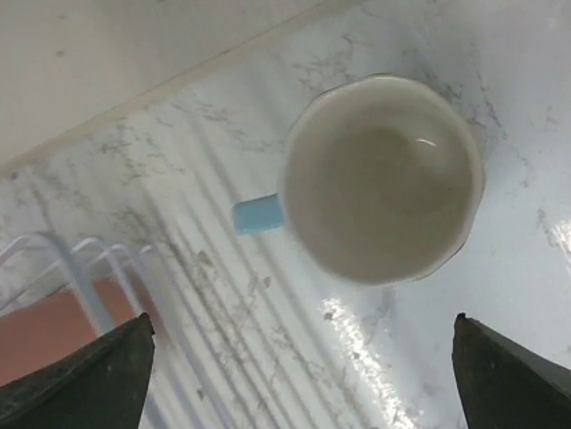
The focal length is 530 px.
### Tell me if point x=219, y=243 is nearer to the camera than 50 cm. (yes/no)
yes

### Give the depth of point x=122, y=259 relative to the camera. Give it in cm.
39.7 cm

### I'm trying to tell which is farther from the camera, point x=45, y=171 or point x=103, y=63.
point x=45, y=171

### Is distance camera to point x=14, y=163 smaller than 63 cm? (yes/no)
yes

### What depth does the camera see point x=403, y=160 at (cm)?
30.6 cm

### Tell me the distance between the camera and point x=57, y=345. Give it in cm.
30.6 cm

### Work out how far point x=219, y=243 is from point x=403, y=160. Give it in cm.
13.8 cm

